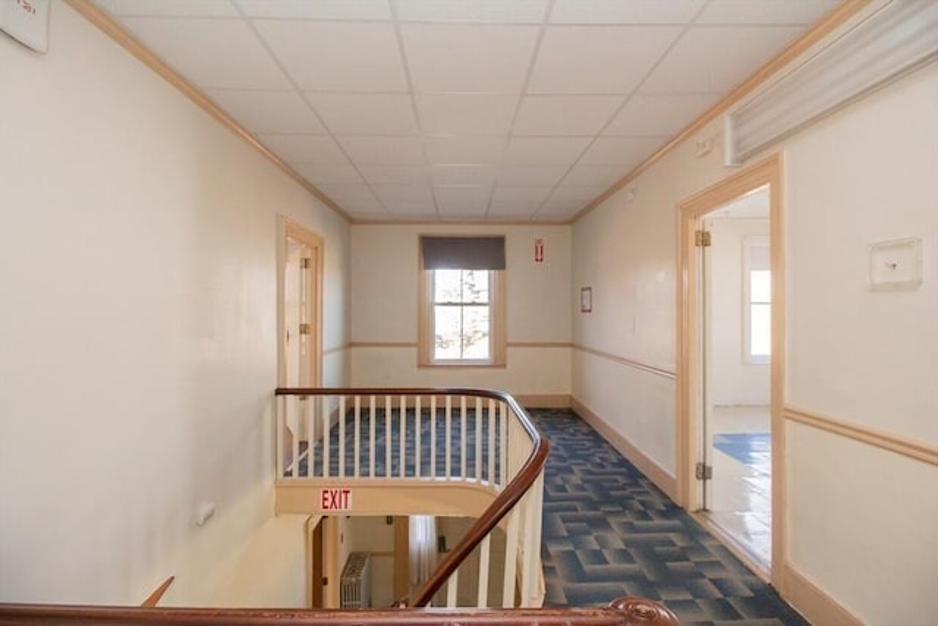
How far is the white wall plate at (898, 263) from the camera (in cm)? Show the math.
Opposite edges: (869, 263), (922, 263)
Real span ≈ 19.4 cm
Span in pixels = 922 − 869 = 53 px
Focal length ≈ 480 px
Depth = focal length × real span / span in pixels = 480 × 19.4 / 53 = 175.7 cm
